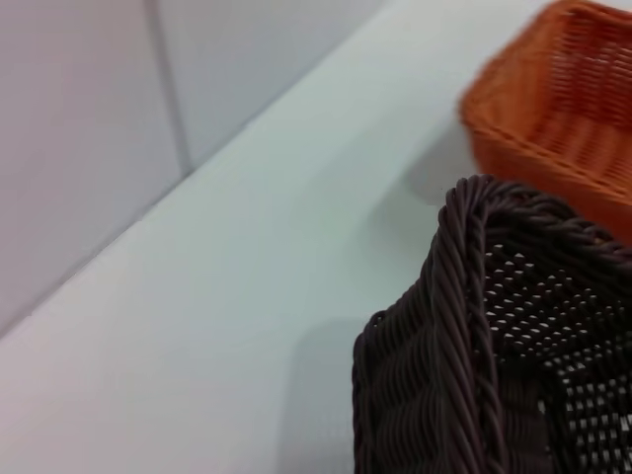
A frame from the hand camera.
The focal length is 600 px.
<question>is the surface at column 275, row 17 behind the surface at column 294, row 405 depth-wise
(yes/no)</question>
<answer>Yes</answer>
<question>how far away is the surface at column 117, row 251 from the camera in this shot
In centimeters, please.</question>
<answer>Looks like 51.7 centimetres.</answer>
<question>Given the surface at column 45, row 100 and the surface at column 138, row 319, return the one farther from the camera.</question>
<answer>The surface at column 138, row 319 lies farther out.</answer>
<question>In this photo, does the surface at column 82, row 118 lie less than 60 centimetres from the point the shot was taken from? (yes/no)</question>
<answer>Yes</answer>
